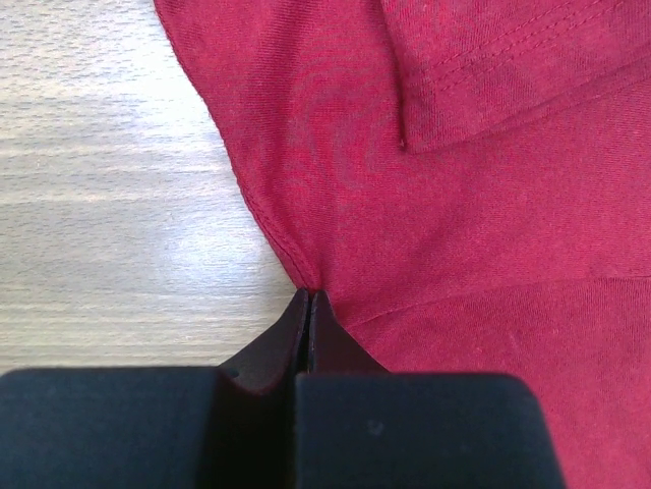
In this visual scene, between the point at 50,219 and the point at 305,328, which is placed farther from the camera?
the point at 50,219

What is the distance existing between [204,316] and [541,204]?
131 millimetres

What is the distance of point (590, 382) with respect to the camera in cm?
16.1

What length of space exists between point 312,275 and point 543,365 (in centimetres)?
10.0

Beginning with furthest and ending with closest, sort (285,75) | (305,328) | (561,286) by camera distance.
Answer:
(561,286), (285,75), (305,328)

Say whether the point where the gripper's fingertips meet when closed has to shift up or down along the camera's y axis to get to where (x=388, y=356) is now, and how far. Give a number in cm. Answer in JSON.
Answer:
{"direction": "down", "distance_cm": 2.3}

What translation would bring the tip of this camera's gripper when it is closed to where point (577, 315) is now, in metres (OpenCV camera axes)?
(0.103, 0.007, 0.003)

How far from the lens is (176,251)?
0.15m

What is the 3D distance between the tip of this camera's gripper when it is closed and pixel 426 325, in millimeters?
46

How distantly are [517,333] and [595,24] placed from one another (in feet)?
0.35

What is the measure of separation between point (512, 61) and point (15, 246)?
184mm

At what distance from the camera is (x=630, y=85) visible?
0.13m

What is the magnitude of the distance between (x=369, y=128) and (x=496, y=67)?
0.04m

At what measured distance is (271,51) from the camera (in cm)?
12.5

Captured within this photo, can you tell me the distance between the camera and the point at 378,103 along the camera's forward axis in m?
0.13

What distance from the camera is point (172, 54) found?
12.7cm

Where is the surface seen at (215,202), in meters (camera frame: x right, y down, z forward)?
(-0.040, -0.017, 0.142)

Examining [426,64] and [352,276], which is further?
[352,276]

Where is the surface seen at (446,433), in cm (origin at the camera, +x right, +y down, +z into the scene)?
(0.9, 1.4, 3.0)

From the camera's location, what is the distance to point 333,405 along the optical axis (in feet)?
0.10

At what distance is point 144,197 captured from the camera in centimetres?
14.1

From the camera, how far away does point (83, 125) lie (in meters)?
0.13

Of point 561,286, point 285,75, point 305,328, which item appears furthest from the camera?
point 561,286

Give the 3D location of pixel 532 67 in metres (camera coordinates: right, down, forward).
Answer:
(0.064, -0.057, 0.123)

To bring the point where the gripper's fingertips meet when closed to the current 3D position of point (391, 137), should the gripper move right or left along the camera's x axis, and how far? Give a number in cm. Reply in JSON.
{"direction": "right", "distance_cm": 2.8}

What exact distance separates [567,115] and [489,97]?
0.097 ft
